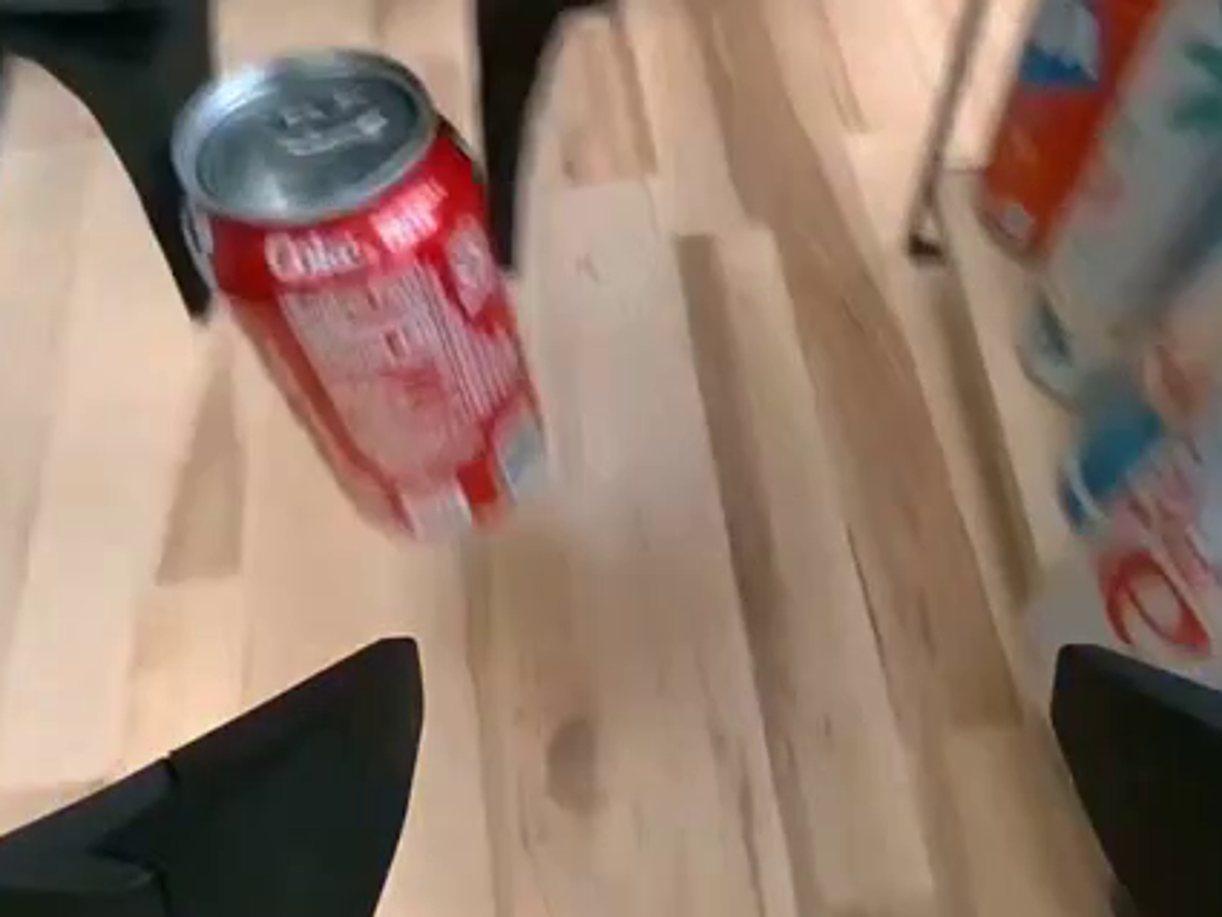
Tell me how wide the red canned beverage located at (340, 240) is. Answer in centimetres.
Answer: About 5.6 centimetres.
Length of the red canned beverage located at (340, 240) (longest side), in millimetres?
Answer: About 120 millimetres.
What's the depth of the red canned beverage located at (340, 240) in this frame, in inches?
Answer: About 7.2 inches.
